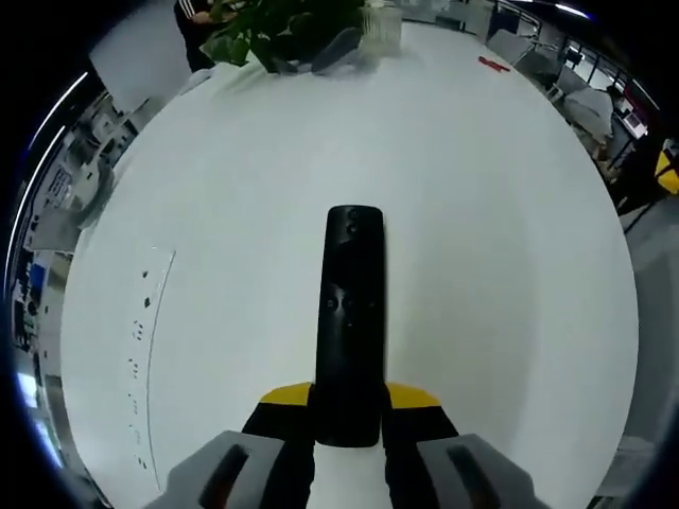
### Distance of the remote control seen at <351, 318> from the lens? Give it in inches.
4.7 inches.

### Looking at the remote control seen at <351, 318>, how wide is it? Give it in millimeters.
37 millimeters.

